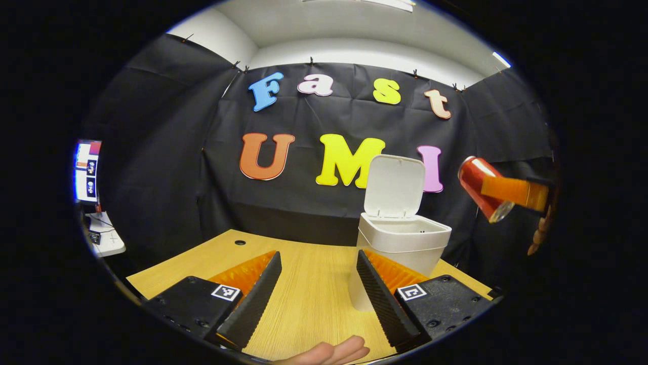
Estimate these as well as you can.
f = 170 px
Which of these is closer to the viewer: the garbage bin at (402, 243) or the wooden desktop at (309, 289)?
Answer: garbage bin
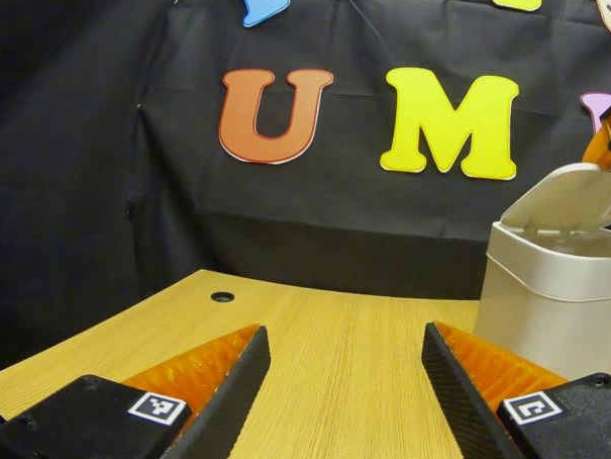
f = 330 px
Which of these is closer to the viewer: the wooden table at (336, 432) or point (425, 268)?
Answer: wooden table at (336, 432)
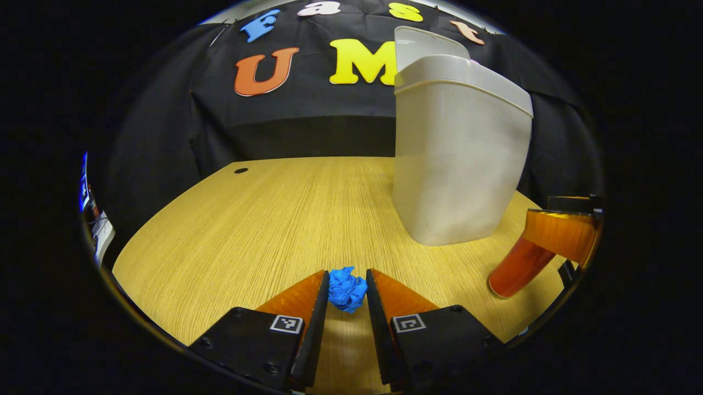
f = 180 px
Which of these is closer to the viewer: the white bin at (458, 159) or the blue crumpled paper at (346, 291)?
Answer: blue crumpled paper
